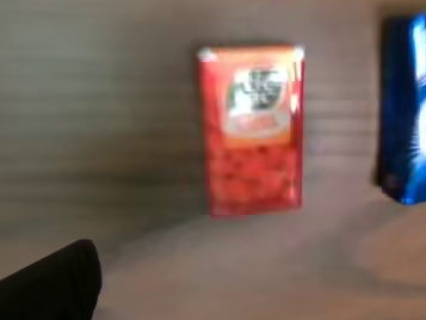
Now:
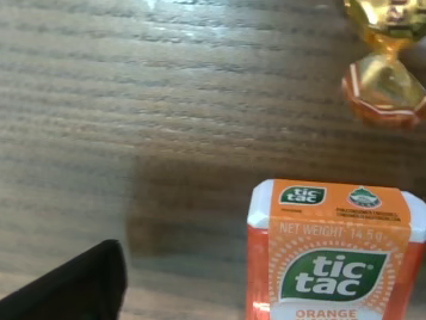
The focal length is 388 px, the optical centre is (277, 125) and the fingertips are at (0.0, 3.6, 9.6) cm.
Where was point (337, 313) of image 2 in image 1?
[264, 118]
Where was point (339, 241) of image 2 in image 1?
[255, 63]
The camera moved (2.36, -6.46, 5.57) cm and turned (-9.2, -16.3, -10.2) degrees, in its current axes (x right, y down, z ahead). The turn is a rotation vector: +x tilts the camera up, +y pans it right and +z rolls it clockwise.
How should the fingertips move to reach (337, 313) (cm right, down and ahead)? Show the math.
In image 1: (264, 118)
Lens distortion: small
Without the rotation = (264, 118) rotated by (9.2, 16.3, 10.2) degrees = (384, 61)
Parallax in y = 61 − 313 = -252 px
Pixels from centre = 61 − 125 = -64 px
Depth = (focal length × move down − pixels from centre × move ahead) ÷ parallax = (388 × (-6.46) − (-64) × 5.57) ÷ (-252) = (-2506.48 − (-356.48)) ÷ (-252) = -2150 ÷ (-252) = 8.5 cm
Right of the camera = (x − centre x) × depth ÷ focal length = (337 − 277) × 8.5 ÷ 388 = 1.3 cm
Down from the camera = (y − centre y) × depth ÷ focal length = (313 − 125) × 8.5 ÷ 388 = 4.1 cm
Offset = (right, down, depth) − fingertips = (1.3, 4.1, 8.5) − (0.0, 3.6, 9.6) = (1.3, 0.5, -1.1) cm
Would the fingertips close on that exact spot? yes
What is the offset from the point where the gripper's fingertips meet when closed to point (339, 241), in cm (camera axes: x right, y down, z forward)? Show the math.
In image 1: (255, 63)
Lens distortion: small
Without the rotation = (255, 63) rotated by (9.2, 16.3, 10.2) degrees = (386, 1)
Parallax in y = 1 − 241 = -240 px
Pixels from centre = 1 − 125 = -124 px
Depth = (focal length × move down − pixels from centre × move ahead) ÷ parallax = (388 × (-6.46) − (-124) × 5.57) ÷ (-240) = (-2506.48 − (-690.68)) ÷ (-240) = -1815.8 ÷ (-240) = 7.6 cm
Right of the camera = (x − centre x) × depth ÷ focal length = (339 − 277) × 7.6 ÷ 388 = 1.2 cm
Down from the camera = (y − centre y) × depth ÷ focal length = (241 − 125) × 7.6 ÷ 388 = 2.3 cm
Offset = (right, down, depth) − fingertips = (1.2, 2.3, 7.6) − (0.0, 3.6, 9.6) = (1.2, -1.3, -2.0) cm
Would the fingertips close on that exact spot? no
